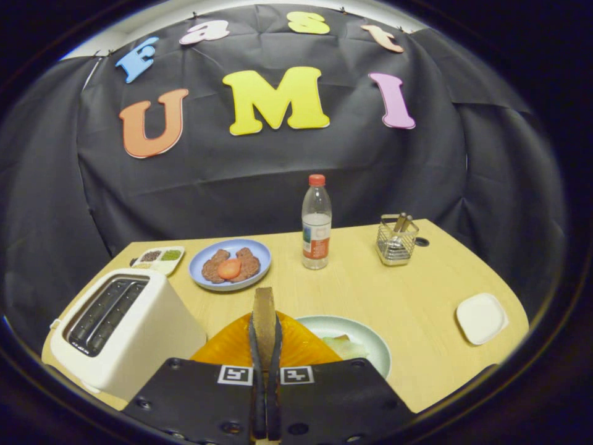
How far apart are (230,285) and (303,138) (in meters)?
0.596

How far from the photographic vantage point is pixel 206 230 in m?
0.727

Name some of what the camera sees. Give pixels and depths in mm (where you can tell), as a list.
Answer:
- wire caddy [396,241]
- small sauce tray [159,259]: 472 mm
- pale green plate [371,346]: 222 mm
- blue plate [258,250]: 528 mm
- orange plate [230,346]: 83 mm
- water bottle [316,226]

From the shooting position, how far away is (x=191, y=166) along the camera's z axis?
0.627 meters

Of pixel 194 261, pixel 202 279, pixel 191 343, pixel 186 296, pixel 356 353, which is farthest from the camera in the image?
pixel 194 261

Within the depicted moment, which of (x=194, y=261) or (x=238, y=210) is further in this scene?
(x=238, y=210)

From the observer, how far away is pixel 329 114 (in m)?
0.629

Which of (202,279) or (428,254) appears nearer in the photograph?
(202,279)

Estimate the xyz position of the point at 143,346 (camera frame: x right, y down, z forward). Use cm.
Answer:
(-13.3, 13.1, 10.2)

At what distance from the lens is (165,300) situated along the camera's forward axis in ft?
0.563

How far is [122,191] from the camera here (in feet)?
1.895

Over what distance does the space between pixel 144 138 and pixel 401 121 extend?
1.042 metres

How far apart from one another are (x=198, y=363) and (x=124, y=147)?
35.44 inches

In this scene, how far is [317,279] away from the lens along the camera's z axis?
42.6 cm

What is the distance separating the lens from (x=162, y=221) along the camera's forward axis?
672 mm

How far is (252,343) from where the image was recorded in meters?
0.088

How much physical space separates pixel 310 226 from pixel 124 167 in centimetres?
77.5

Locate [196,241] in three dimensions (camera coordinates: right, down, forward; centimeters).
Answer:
(-33.8, 7.6, 61.2)
